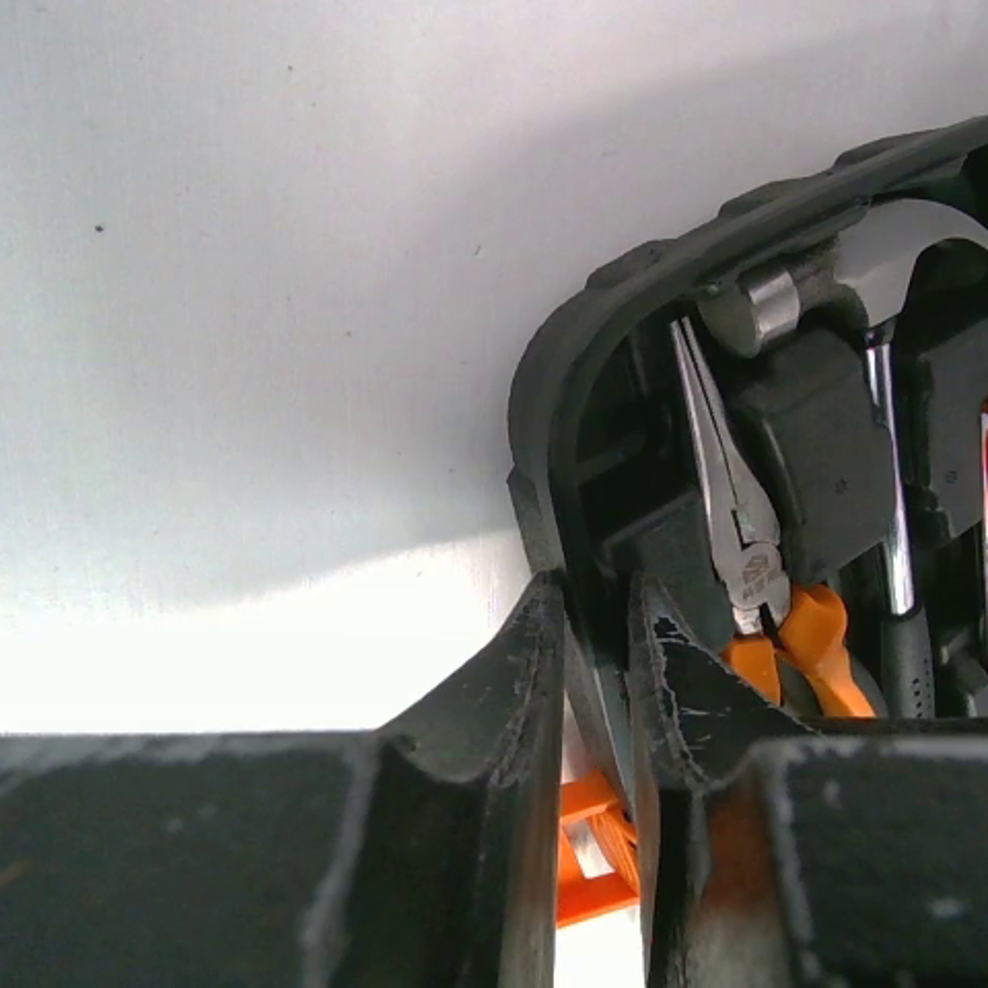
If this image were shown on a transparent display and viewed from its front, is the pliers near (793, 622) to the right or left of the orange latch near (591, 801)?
right
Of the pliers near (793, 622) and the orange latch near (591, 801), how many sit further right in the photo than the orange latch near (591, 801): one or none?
one
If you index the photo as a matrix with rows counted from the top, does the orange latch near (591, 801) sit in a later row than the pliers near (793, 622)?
yes
